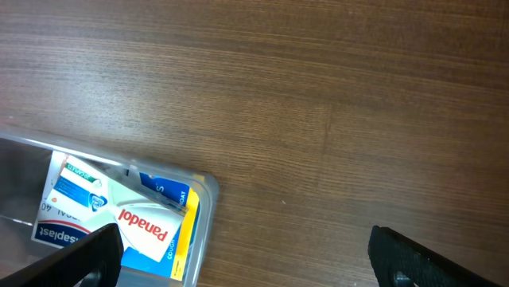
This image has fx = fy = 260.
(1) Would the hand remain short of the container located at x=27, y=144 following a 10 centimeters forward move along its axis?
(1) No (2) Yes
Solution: (2) Yes
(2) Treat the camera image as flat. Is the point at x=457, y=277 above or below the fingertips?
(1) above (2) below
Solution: (2) below
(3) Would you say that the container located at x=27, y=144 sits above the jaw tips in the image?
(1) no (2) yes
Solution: (2) yes
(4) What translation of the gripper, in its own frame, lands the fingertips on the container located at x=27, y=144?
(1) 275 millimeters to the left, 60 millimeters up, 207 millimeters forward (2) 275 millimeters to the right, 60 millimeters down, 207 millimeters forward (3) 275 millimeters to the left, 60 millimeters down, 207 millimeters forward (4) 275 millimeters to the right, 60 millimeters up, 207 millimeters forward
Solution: (3) 275 millimeters to the left, 60 millimeters down, 207 millimeters forward
